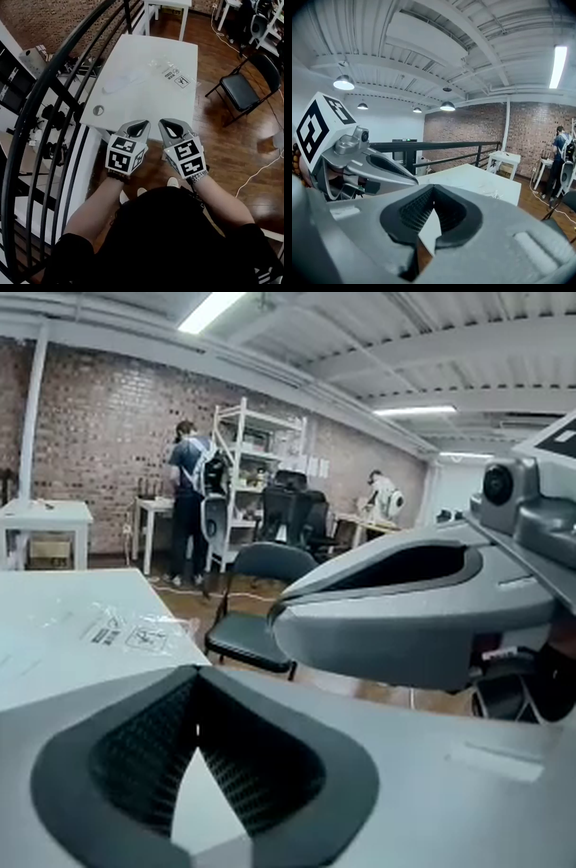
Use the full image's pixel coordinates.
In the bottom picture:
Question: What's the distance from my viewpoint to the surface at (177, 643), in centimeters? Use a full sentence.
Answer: Along the camera's viewing axis, the surface at (177, 643) is 54.5 cm out.

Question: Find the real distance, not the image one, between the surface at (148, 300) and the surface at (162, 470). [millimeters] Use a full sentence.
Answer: The distance separating the surface at (148, 300) and the surface at (162, 470) is roughly 1940 mm.

